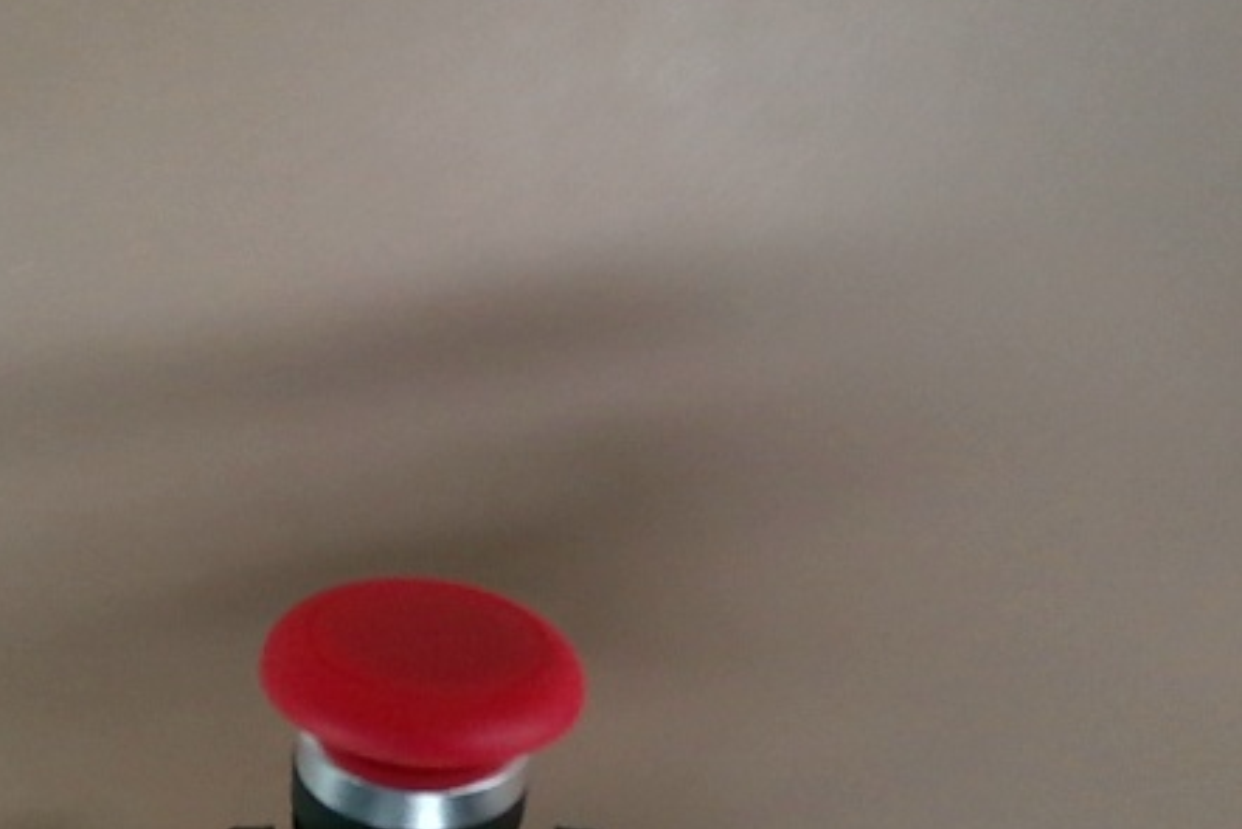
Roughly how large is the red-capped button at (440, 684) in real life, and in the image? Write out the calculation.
True size: about 3.8 cm
Edge pixels: (265, 684), (583, 684)
Size in pixels = 583 - 265 = 318 px
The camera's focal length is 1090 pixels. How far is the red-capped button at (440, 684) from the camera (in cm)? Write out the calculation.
Depth = focal length * true size / size in pixels = 1090 * 3.8 / 318 = 13.0 cm
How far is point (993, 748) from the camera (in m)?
0.407
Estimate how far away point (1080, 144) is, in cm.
34.8
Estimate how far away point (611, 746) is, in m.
0.420
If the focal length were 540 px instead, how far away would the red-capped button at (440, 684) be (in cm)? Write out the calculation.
Depth = focal length * true size / size in pixels = 540 * 3.8 / 318 = 6.5 cm
